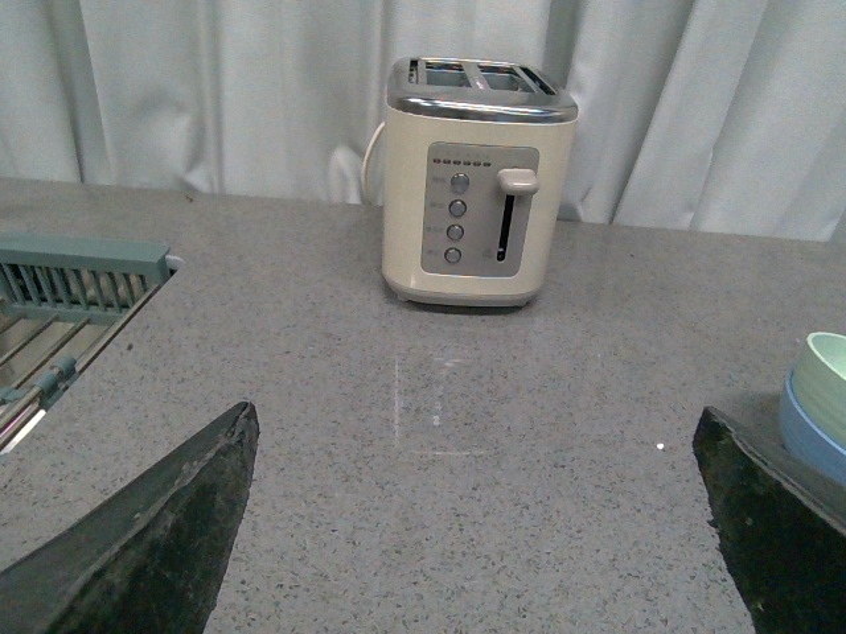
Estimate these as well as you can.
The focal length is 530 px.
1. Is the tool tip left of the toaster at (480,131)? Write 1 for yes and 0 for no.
1
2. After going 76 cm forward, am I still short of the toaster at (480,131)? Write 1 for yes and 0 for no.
0
